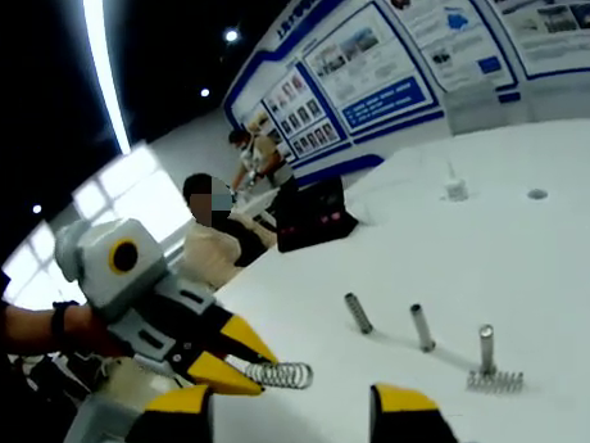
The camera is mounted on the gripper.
### Find the distance between the surface at 395,339 and the camera.
0.9 feet

### Of the surface at 203,378 and the surface at 309,154, which sits deeper in the scene?
the surface at 309,154

### How far away from the viewer does the surface at 281,69 sit?
9.7 feet

### Give the 3D distance separating the surface at 281,69 and the surface at 311,96.
1.8 feet

### What depth would a depth sensor at the camera report for the surface at 119,346?
0.5 feet

